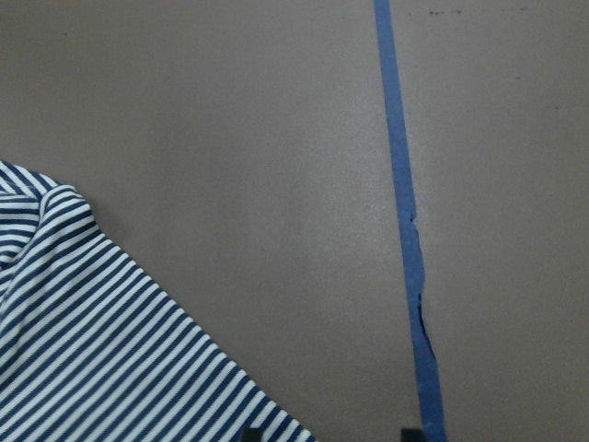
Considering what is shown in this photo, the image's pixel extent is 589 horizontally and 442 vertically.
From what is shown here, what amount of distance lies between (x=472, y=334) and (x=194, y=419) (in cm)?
13.3

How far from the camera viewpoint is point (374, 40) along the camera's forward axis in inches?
10.84

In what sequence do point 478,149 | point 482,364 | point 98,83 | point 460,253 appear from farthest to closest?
point 98,83
point 478,149
point 460,253
point 482,364

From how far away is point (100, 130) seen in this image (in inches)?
10.15

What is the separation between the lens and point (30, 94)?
0.890 ft

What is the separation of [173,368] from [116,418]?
31mm

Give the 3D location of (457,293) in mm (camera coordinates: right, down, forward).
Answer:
(79, 36, 207)

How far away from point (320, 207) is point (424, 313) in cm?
7.5

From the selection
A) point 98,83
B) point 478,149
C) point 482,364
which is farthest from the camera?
point 98,83

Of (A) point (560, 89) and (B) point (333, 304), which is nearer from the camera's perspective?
(B) point (333, 304)

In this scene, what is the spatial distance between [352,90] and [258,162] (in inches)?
2.95

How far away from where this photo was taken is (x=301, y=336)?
203 mm

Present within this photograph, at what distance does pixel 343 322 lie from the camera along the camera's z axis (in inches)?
8.05

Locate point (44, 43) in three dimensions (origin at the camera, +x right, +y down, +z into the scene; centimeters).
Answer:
(-17.1, -12.0, 28.8)

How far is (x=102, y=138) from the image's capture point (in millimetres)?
255

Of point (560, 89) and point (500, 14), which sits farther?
point (500, 14)

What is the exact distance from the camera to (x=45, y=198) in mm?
223

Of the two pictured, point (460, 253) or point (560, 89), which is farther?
point (560, 89)

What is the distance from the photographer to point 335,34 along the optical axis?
0.279 metres

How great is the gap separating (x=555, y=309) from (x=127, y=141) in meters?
0.246

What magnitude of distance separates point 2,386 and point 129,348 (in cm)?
5.9

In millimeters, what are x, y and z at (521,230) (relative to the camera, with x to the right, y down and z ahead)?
(116, 6, 219)

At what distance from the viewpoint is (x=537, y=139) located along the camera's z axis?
0.787 feet
